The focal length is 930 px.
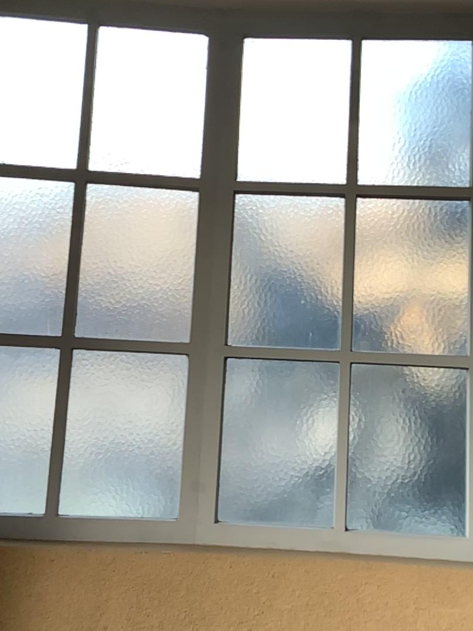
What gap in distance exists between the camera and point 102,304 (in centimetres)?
385

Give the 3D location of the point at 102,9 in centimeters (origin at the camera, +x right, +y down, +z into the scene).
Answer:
(-57, -130, 393)

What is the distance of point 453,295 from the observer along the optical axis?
3.74 metres

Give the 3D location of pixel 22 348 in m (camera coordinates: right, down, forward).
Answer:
(-0.86, 0.13, 3.82)

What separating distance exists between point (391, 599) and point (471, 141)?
6.00ft

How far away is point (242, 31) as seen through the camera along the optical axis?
13.0 ft

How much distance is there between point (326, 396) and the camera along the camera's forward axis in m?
3.77

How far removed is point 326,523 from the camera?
145 inches

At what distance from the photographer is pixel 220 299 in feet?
12.7

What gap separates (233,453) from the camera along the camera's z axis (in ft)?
12.4

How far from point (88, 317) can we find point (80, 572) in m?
0.98

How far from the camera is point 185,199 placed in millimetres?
3920

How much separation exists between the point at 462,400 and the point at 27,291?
181 centimetres

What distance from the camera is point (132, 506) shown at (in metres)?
3.75

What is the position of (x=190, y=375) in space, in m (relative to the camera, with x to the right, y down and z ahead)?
(-0.19, 0.24, 3.83)

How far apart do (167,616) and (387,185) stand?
1887 mm

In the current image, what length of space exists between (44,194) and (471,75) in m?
1.85
